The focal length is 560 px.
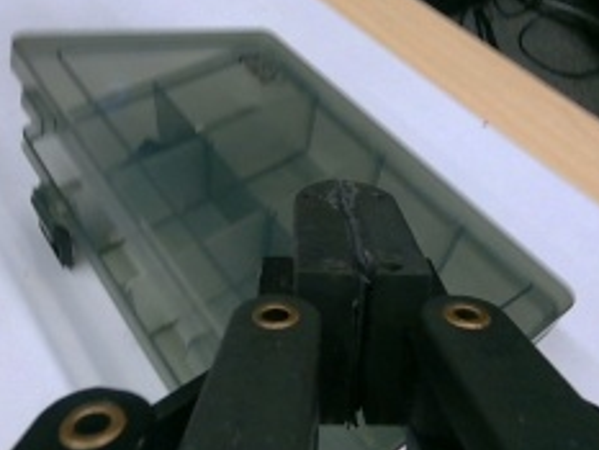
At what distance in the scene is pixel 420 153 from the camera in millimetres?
316

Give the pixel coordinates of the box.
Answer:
(237,171)

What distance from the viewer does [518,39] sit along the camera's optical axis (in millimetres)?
1565

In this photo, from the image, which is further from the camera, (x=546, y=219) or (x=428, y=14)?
(x=428, y=14)

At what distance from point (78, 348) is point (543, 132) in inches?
12.28

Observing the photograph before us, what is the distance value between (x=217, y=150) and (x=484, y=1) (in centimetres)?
165.2

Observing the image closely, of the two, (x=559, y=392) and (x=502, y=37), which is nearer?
(x=559, y=392)

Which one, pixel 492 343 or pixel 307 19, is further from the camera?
pixel 307 19

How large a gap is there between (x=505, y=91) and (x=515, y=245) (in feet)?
0.68

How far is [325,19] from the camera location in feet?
1.27

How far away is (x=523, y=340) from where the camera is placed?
0.07 m

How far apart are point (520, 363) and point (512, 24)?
1.77 metres

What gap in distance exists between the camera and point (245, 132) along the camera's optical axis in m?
0.26

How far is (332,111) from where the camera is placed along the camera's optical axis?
269 millimetres

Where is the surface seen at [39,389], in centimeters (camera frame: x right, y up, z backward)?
(-9.9, -6.2, -21.4)

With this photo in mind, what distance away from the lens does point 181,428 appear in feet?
0.22

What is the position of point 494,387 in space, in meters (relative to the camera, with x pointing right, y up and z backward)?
(0.021, -0.017, -0.060)

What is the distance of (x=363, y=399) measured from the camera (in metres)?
0.08
